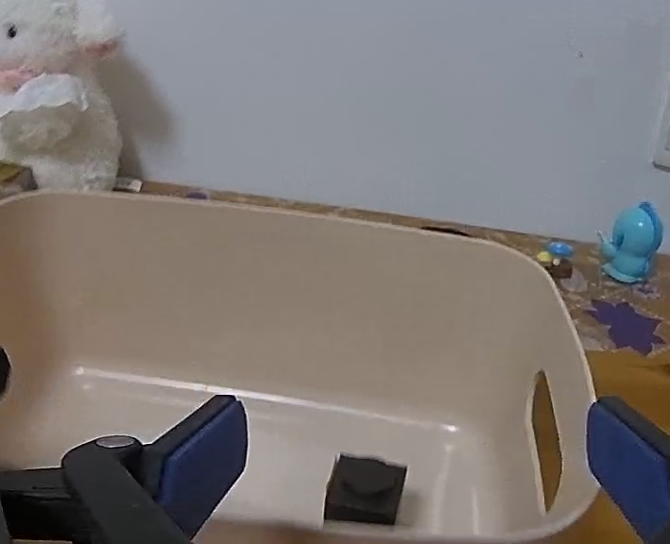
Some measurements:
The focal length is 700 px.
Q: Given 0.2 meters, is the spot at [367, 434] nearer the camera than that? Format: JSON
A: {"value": false}
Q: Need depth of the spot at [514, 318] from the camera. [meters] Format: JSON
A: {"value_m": 0.346}
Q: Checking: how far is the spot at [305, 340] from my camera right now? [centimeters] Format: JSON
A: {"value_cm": 39.2}
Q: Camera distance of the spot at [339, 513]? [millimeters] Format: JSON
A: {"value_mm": 294}
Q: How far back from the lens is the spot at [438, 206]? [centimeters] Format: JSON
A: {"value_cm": 66.8}
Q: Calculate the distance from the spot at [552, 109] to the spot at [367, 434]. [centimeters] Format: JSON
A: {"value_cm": 36.8}
